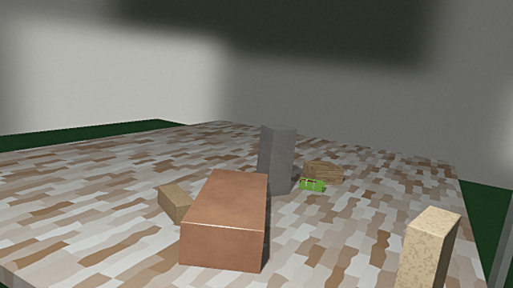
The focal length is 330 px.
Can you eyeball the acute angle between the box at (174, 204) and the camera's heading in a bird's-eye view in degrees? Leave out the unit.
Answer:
35
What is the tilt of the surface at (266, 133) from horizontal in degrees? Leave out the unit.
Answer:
90
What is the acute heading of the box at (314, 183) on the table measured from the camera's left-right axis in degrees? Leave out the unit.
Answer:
12
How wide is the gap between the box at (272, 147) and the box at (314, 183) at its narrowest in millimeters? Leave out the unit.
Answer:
48
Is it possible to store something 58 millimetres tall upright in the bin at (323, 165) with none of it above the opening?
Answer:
no
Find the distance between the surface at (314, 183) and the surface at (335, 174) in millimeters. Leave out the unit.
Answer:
91
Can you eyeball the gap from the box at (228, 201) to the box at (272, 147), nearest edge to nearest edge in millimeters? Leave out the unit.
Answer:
33
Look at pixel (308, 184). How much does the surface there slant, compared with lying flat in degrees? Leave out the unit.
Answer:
89
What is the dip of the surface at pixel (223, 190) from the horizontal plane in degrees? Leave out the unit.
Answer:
0
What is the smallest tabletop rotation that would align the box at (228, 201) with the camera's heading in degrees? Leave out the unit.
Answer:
2
